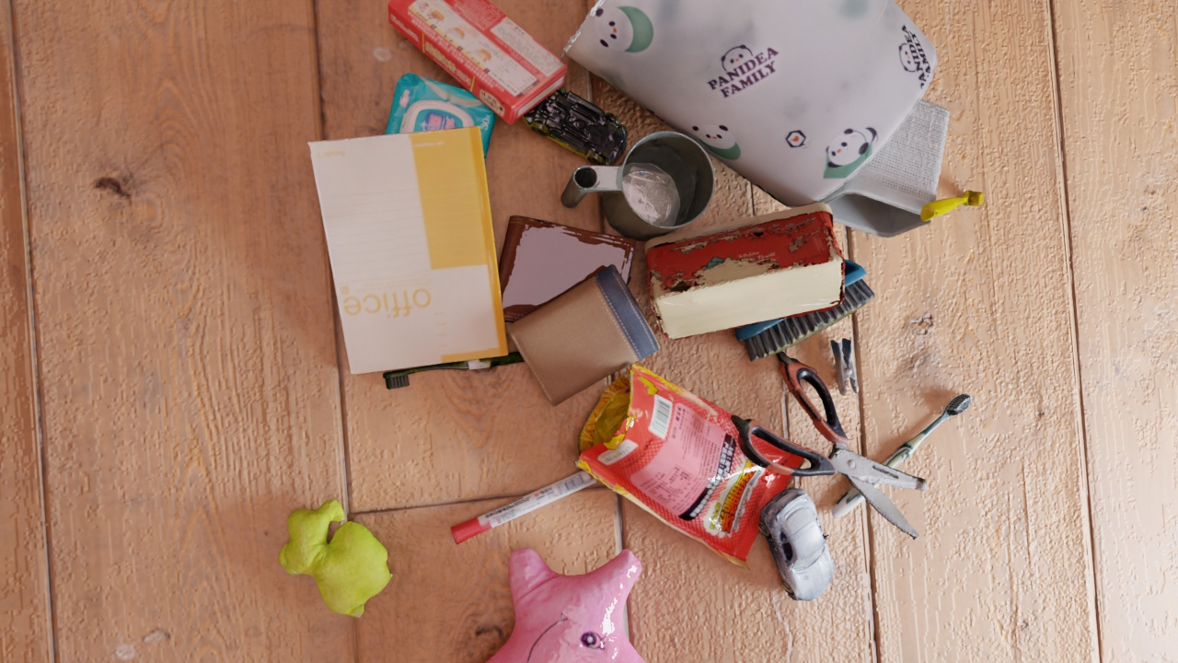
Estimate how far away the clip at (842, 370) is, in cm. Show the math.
Opposite edges: (835, 340), (844, 395)
Actual size across the line of sight ≈ 5.5 cm
Apparent size = sqrt((844 - 835)^2 + (395 - 340)^2) = 56 px
Focal length ≈ 840 px
Depth = focal length * actual size / apparent size = 840 * 5.5 / 56 = 82.5 cm
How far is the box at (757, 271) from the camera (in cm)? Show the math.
Opposite edges: (650, 292), (842, 252)
Actual size across the line of sight ≈ 17.4 cm
Apparent size = sqrt((842 - 650)^2 + (292 - 252)^2) = 196 px
Depth = focal length * actual size / apparent size = 840 * 17.4 / 196 = 74.6 cm
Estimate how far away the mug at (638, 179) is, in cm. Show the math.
Opposite edges: (563, 205), (698, 143)
Actual size across the line of sight ≈ 13.4 cm
Apparent size = sqrt((698 - 563)^2 + (205 - 143)^2) = 149 px
Depth = focal length * actual size / apparent size = 840 * 13.4 / 149 = 75.5 cm
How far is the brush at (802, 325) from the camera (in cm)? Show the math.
Opposite edges: (745, 348), (866, 273)
Actual size across the line of sight ≈ 13.6 cm
Apparent size = sqrt((866 - 745)^2 + (348 - 273)^2) = 142 px
Depth = focal length * actual size / apparent size = 840 * 13.6 / 142 = 80.5 cm
